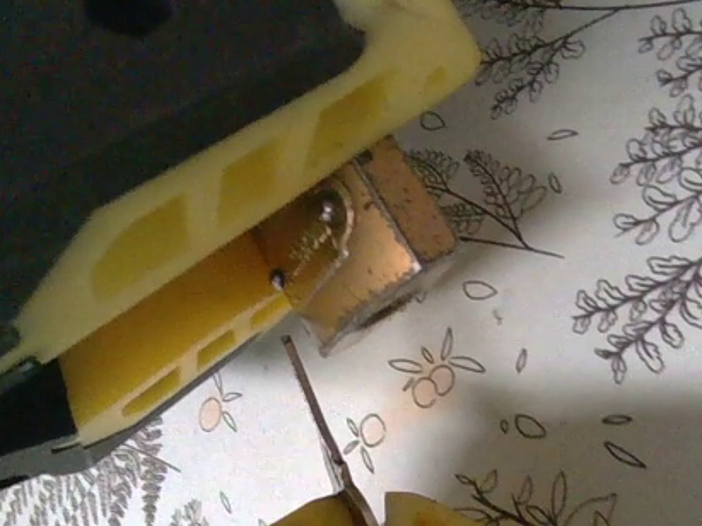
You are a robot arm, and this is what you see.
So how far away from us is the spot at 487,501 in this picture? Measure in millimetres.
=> Its depth is about 95 millimetres.
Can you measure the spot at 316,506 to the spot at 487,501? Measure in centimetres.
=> Around 2.6 centimetres.
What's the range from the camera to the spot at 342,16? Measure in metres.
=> Close to 0.052 metres.
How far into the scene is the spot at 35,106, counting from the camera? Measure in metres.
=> Looks like 0.041 metres.
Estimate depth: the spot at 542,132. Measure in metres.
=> The spot at 542,132 sits about 0.107 metres away.
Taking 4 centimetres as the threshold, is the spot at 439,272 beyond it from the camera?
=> yep
